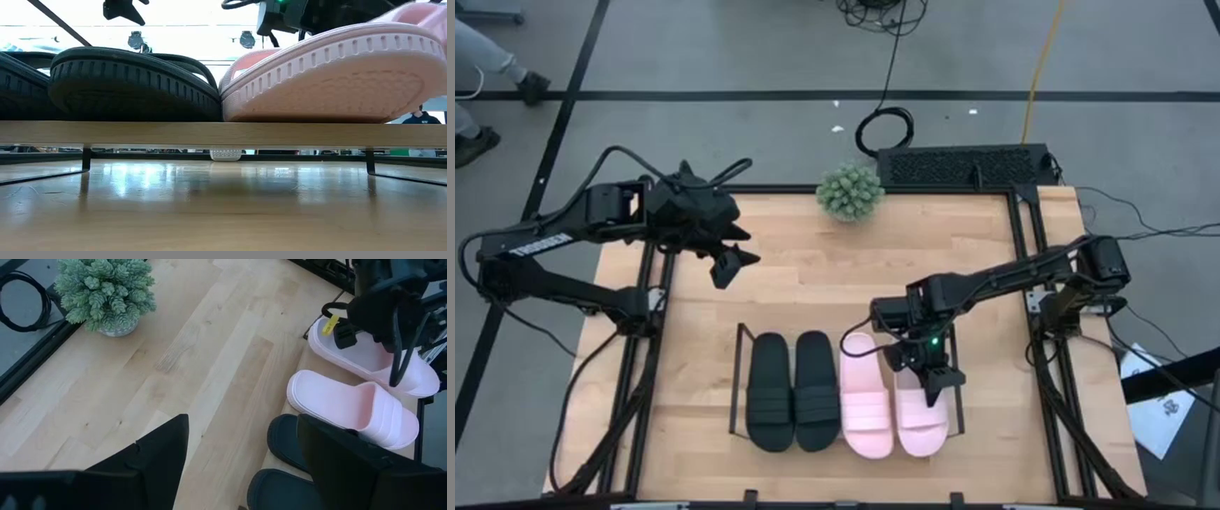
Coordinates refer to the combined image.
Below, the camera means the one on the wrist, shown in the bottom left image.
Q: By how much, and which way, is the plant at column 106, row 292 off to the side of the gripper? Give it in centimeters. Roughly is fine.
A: 18cm left
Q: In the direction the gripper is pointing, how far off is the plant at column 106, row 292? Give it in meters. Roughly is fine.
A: around 0.25m
